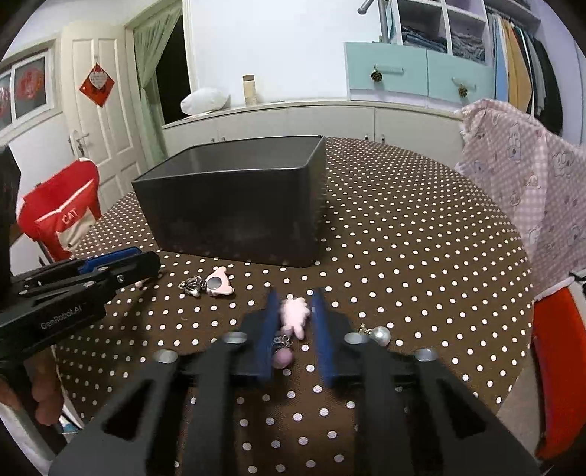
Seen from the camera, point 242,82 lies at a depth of 48.6 inches.
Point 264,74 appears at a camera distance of 46.1 inches.
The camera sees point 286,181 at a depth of 4.6 inches.
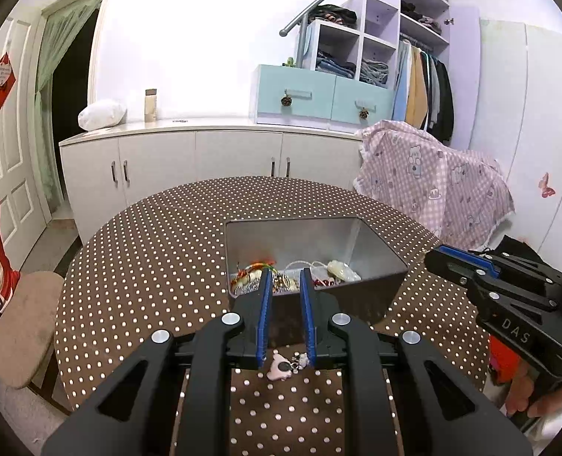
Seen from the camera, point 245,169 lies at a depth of 38.3 inches.
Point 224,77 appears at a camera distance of 43.4 inches.
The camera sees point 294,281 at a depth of 9.1 inches.
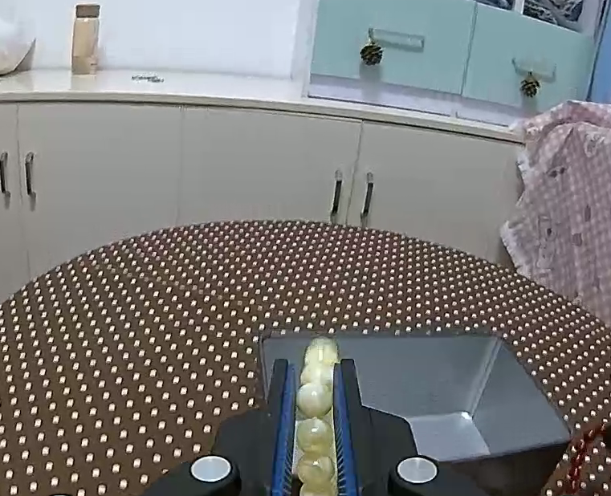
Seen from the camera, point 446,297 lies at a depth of 17.4 inches.
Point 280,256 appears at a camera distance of 18.8 inches.
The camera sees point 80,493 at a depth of 8.2 inches.
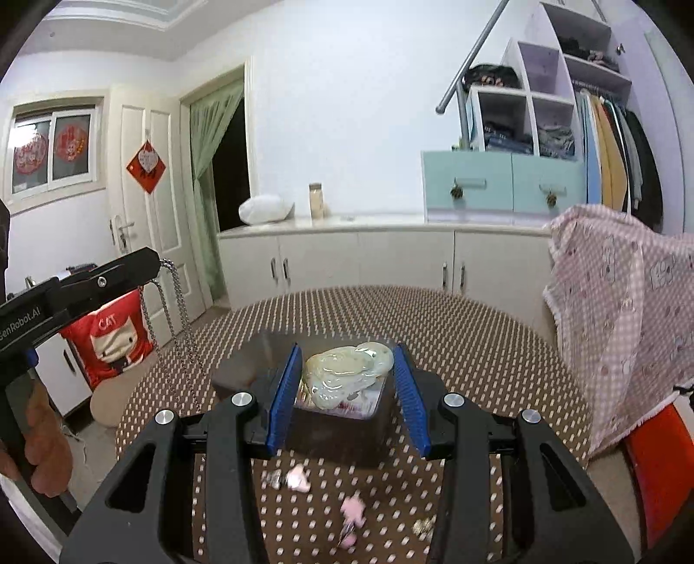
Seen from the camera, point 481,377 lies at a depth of 10.1 inches.
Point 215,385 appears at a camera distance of 7.4 inches.
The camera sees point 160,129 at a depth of 57.1 inches.
